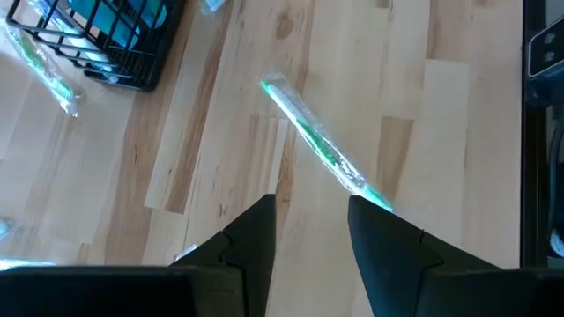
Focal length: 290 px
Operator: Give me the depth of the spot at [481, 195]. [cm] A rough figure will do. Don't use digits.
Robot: Twenty-six centimetres
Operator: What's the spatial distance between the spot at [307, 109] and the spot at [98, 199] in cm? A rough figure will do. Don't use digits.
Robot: Twenty-four centimetres
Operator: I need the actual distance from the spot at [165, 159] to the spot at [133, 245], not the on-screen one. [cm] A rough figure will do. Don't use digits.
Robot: Nine centimetres
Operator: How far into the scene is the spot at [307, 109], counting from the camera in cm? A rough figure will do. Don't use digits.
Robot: Twenty-nine centimetres
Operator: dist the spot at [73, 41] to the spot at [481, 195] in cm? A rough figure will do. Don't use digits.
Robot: Forty-one centimetres
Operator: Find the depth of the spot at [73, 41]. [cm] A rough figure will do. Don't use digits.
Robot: Twenty-six centimetres
